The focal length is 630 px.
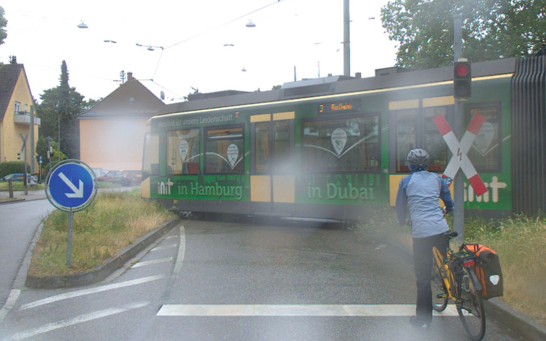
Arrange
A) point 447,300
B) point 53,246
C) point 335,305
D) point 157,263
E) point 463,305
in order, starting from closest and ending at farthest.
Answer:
point 463,305
point 447,300
point 335,305
point 157,263
point 53,246

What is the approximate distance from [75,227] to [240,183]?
5.01 meters

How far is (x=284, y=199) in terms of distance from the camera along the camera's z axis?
1545 centimetres

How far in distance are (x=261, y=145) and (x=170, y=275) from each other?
27.4ft

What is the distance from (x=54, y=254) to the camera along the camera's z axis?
9.94m

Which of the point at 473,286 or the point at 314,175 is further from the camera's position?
the point at 314,175

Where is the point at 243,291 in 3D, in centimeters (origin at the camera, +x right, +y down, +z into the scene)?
(-35, 138, 758)

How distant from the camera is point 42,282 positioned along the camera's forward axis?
26.7ft

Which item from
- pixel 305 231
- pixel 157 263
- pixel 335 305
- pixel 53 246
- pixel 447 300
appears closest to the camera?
pixel 447 300

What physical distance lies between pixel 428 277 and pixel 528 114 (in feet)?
21.3

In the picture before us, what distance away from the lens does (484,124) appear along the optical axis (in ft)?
38.7

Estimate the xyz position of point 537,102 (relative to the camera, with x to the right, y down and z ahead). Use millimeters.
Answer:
(4727, -1154, 11170)

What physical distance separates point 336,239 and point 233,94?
6.72 m

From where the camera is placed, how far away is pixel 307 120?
14773 millimetres

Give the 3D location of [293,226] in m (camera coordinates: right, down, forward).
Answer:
(0.50, 1.28, 15.16)

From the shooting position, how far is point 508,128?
1157 cm

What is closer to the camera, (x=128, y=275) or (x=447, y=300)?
(x=447, y=300)

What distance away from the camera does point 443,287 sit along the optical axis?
5.46 metres

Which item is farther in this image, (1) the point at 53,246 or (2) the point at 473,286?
(1) the point at 53,246

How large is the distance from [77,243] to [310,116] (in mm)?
6407

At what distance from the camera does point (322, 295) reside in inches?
290

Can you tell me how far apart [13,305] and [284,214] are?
804 centimetres

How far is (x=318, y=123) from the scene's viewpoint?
1770 cm
